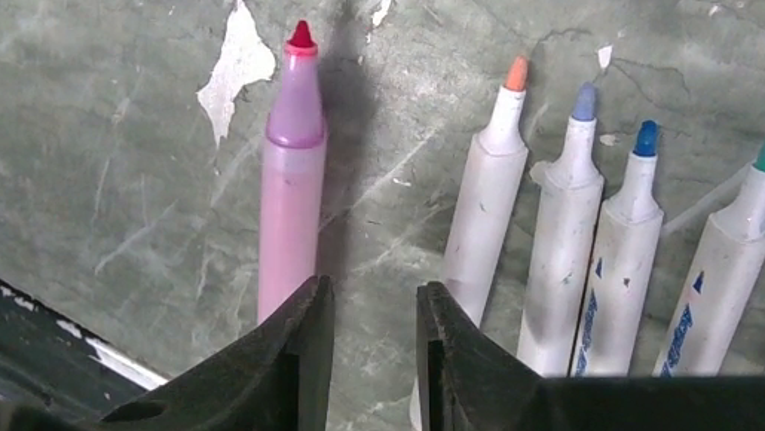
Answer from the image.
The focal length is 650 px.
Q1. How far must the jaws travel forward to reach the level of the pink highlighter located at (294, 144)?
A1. approx. 1.0 in

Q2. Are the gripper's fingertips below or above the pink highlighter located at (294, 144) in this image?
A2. below

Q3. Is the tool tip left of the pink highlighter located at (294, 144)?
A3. no

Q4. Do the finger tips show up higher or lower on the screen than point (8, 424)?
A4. higher

